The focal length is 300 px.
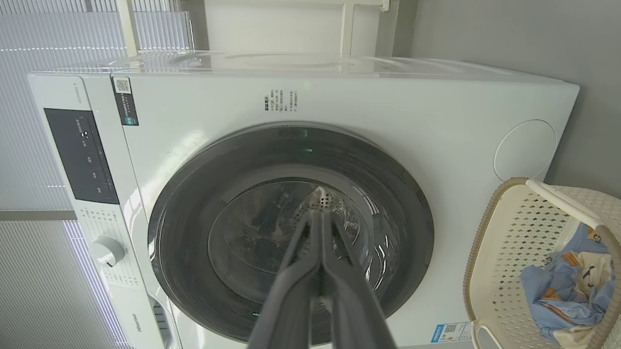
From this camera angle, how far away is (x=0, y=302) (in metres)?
1.400

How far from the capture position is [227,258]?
55.0cm

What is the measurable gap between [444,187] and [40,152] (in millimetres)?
1406

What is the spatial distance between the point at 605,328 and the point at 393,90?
13.44 inches

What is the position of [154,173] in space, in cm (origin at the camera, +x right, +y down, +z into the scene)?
(-22.6, -0.1, 43.5)

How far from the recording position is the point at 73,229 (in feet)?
4.143

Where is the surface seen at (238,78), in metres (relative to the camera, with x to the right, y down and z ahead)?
(-0.093, -0.123, 0.384)

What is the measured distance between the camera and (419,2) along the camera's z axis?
99.0cm

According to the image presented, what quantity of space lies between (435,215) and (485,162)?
0.114 m

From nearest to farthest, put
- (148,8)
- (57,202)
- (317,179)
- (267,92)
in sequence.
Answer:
(267,92) < (317,179) < (148,8) < (57,202)

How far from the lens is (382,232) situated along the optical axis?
495mm

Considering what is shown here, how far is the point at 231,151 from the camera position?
387mm

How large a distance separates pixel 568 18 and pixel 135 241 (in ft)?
2.578

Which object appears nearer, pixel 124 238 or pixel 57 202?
pixel 124 238

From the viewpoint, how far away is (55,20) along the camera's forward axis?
95.5cm

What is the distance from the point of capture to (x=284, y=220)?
0.539 meters

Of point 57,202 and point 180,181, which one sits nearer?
point 180,181

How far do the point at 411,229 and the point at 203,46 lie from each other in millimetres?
969

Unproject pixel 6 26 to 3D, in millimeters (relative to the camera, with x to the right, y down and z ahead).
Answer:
(-1011, -491, 940)

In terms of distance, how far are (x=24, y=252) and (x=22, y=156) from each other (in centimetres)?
46.5

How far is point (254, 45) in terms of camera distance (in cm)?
108.7

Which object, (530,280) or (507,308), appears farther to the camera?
(507,308)

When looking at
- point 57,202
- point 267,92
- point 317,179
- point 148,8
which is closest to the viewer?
point 267,92
